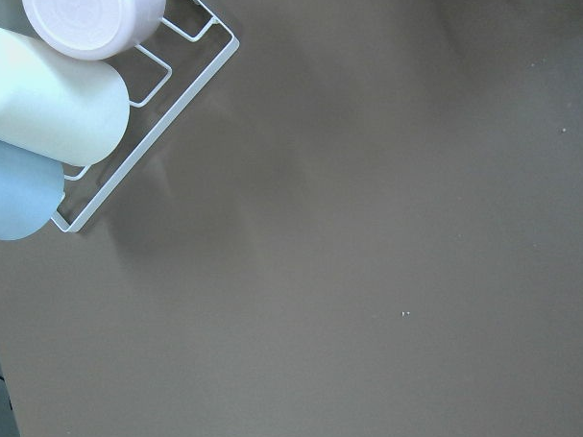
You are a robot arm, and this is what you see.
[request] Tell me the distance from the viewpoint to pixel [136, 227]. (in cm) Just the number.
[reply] 39.5
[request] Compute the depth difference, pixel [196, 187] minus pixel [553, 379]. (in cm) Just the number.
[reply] 6.5
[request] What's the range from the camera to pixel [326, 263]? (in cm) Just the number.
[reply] 35.7
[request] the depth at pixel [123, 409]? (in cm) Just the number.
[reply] 39.4
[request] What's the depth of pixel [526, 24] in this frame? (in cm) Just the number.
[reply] 32.8
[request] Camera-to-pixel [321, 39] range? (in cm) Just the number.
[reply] 36.1
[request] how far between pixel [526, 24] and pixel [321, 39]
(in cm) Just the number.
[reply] 15.2
